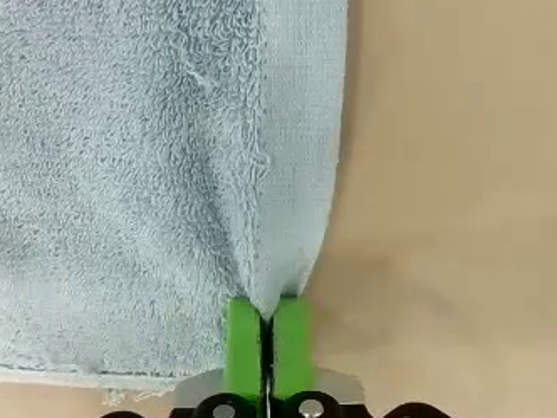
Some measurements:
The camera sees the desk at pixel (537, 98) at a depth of 13.3cm.
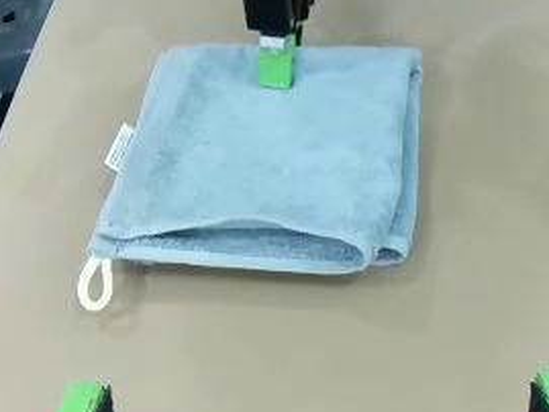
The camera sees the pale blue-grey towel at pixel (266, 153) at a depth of 45.9cm.
